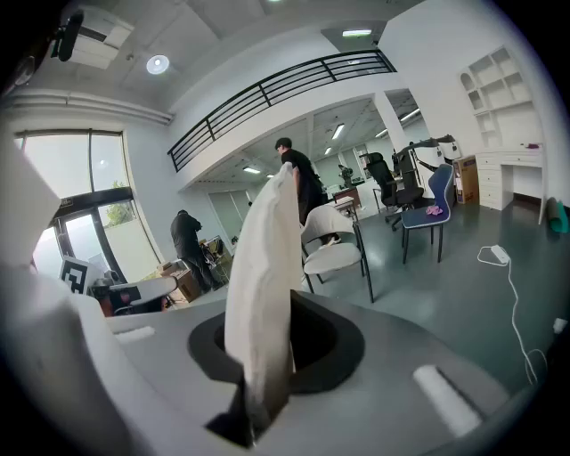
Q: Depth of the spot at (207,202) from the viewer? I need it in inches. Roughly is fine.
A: Approximately 167 in.
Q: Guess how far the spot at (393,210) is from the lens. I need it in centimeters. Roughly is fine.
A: 218 cm, roughly.
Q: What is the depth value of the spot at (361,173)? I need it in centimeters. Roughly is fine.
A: The depth is 503 cm.
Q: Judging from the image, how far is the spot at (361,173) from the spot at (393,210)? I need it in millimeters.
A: 3618 mm or so.
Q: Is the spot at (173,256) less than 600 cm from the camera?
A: yes
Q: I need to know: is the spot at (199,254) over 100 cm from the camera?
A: yes
